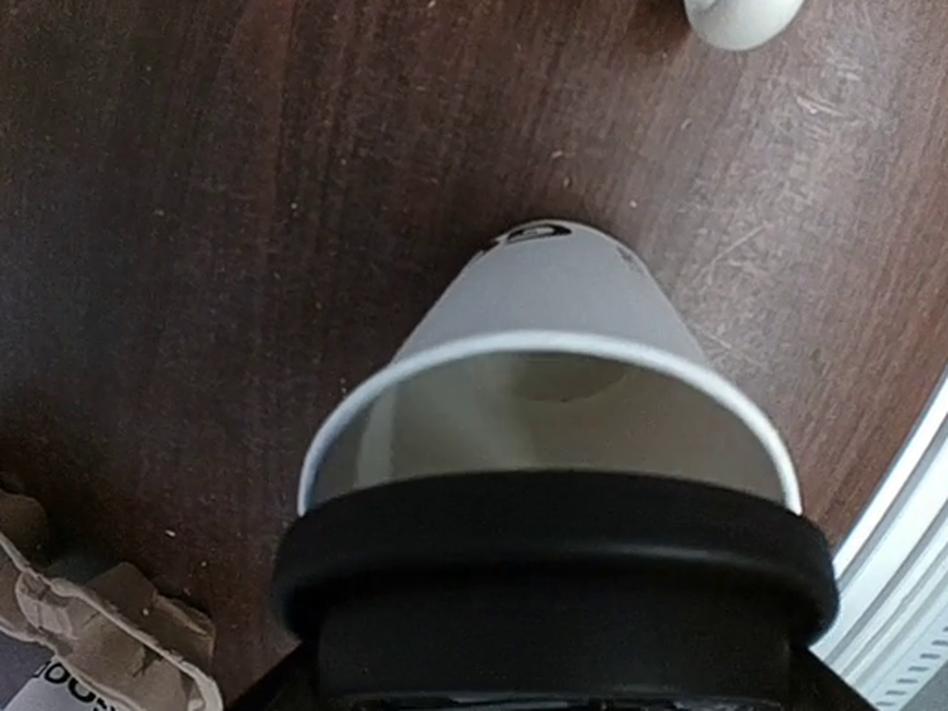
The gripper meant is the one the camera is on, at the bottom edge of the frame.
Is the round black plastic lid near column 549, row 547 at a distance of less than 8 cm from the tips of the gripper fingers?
yes
